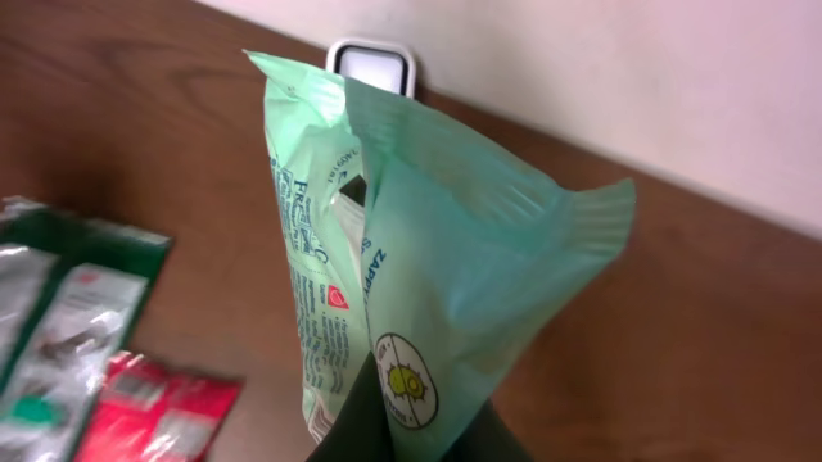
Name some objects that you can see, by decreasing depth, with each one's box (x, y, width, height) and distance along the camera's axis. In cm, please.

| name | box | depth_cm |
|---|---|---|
| dark green packet | [0, 199, 171, 263] | 37.3 |
| red packet | [74, 352, 167, 110] | 34.0 |

